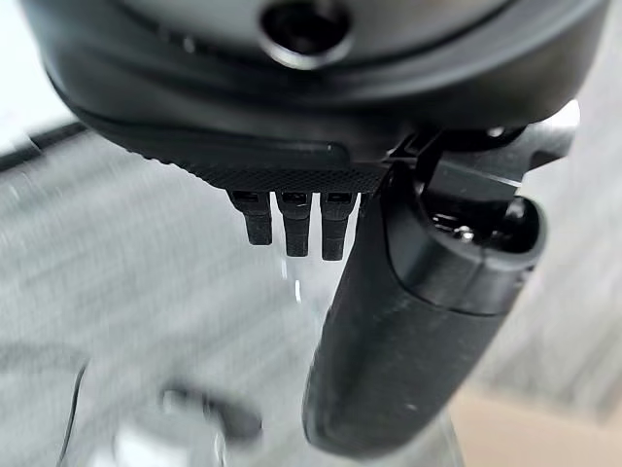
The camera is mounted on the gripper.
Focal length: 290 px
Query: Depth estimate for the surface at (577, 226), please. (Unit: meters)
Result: 0.721
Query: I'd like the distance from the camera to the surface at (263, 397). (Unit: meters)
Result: 0.472
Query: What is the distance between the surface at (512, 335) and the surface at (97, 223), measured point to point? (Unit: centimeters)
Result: 78.3
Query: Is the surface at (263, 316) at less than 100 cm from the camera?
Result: yes
